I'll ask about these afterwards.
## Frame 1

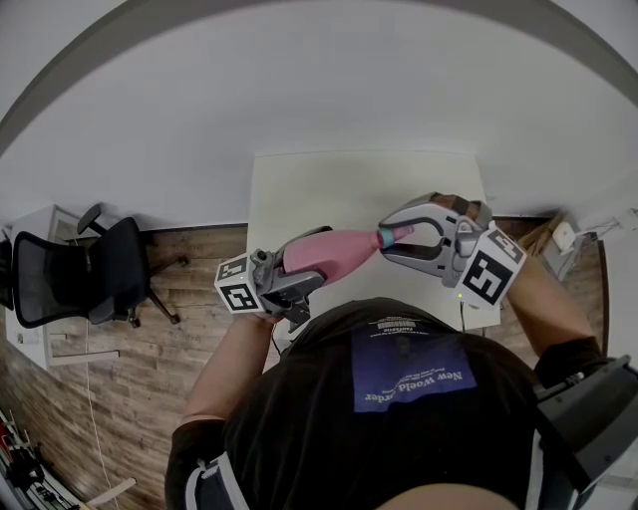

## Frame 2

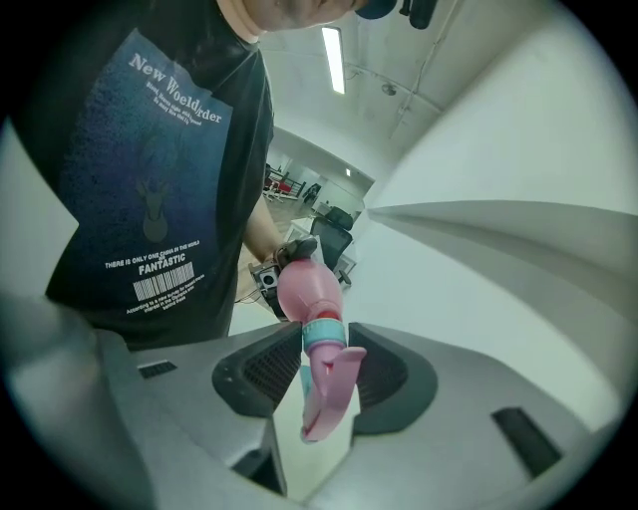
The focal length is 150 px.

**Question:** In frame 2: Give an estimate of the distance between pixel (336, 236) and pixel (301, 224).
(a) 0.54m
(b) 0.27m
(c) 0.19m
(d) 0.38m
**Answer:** (a) 0.54m

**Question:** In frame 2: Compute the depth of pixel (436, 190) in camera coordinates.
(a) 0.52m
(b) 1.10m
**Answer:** (a) 0.52m

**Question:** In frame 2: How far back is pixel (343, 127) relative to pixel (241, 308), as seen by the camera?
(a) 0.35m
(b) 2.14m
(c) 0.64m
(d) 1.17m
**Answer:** (b) 2.14m

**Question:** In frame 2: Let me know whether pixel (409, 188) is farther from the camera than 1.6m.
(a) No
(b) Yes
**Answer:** (a) No

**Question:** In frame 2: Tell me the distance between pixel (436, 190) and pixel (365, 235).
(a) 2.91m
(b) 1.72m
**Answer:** (b) 1.72m

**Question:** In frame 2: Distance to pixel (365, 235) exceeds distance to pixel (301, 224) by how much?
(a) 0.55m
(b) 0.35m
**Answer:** (b) 0.35m

